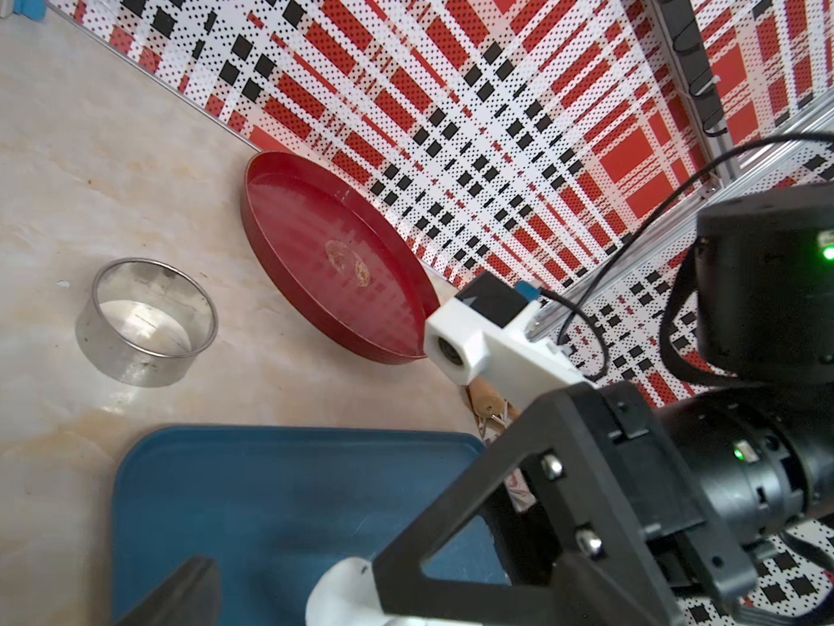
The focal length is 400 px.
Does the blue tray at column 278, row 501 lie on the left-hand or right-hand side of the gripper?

From what I can see, left.

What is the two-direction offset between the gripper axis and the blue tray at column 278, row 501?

It's 65 mm left and 105 mm down in the gripper's frame.

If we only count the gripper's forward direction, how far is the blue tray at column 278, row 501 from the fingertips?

Close to 124 mm.

